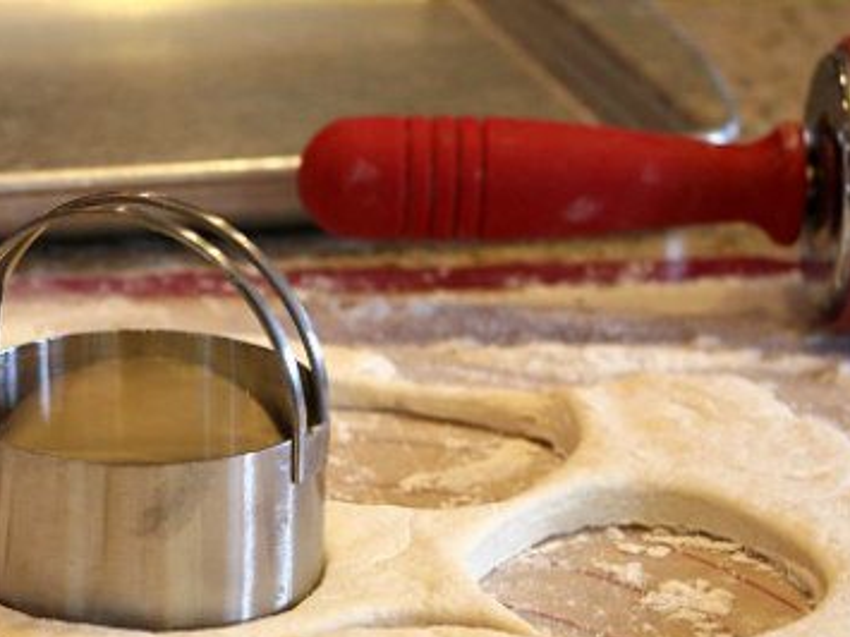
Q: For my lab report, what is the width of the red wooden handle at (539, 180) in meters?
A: 0.024
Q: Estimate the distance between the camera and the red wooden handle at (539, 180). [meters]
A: 0.663
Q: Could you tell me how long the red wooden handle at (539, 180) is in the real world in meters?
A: 0.111
